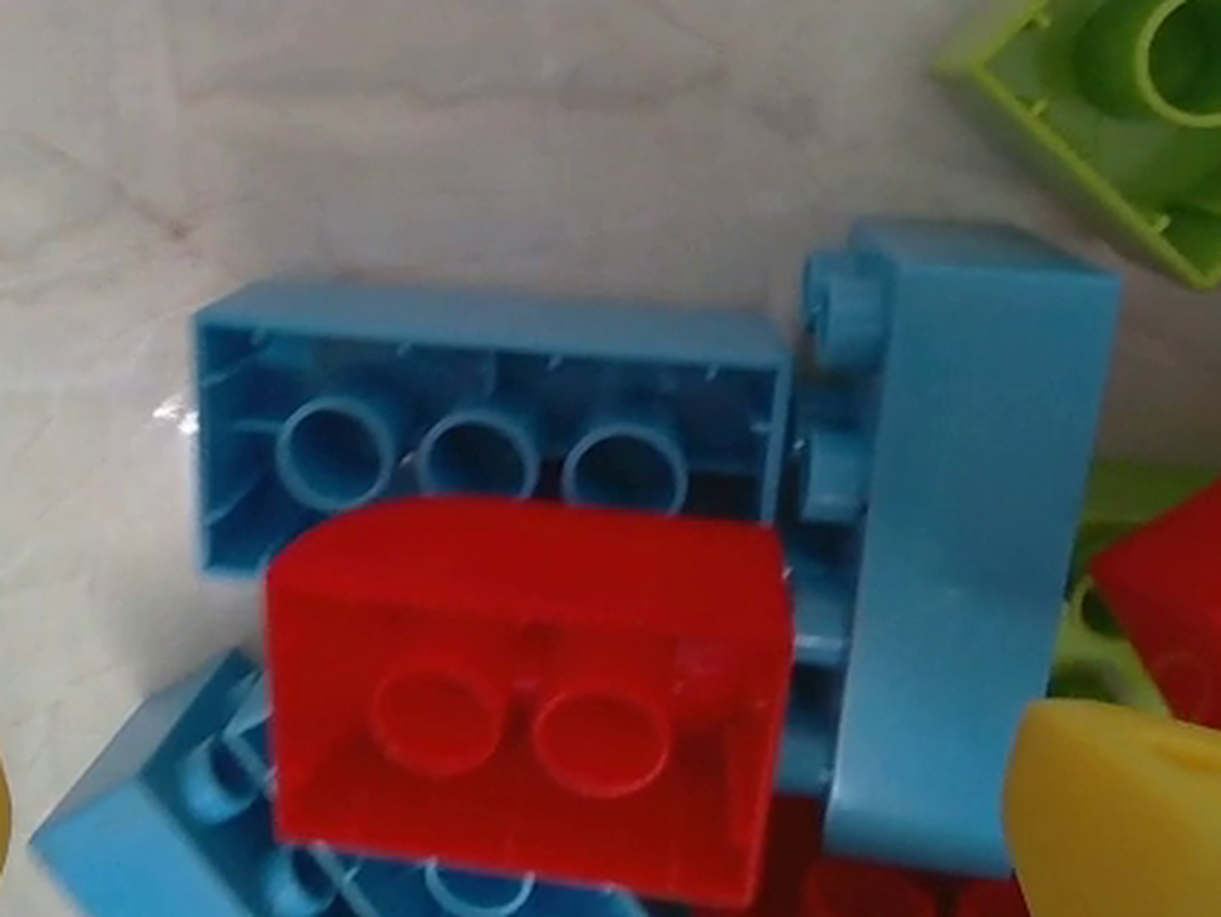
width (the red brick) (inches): 1.9
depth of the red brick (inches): 4.2
